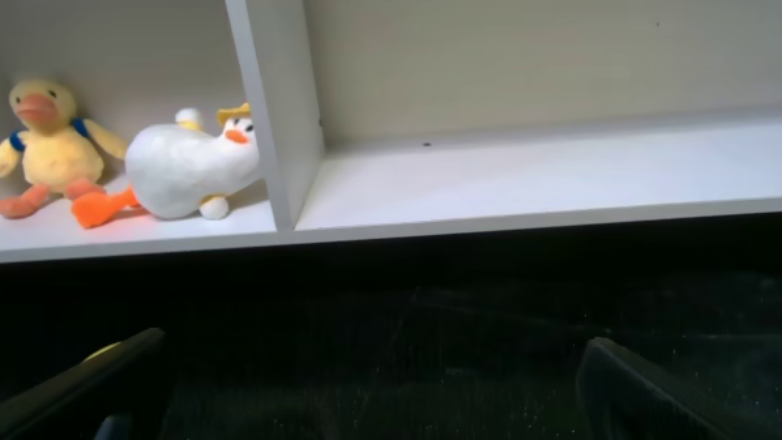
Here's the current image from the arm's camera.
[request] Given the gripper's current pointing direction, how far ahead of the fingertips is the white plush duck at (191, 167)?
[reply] 22.4 cm
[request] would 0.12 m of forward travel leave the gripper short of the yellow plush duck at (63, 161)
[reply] yes
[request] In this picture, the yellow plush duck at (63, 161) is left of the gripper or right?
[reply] left
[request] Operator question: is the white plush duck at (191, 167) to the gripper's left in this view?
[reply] yes
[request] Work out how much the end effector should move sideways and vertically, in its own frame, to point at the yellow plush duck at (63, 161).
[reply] left: 29.9 cm, down: 7.5 cm
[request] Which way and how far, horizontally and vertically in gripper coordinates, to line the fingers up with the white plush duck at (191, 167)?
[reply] left: 14.5 cm, down: 5.2 cm
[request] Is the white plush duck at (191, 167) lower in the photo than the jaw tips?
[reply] no
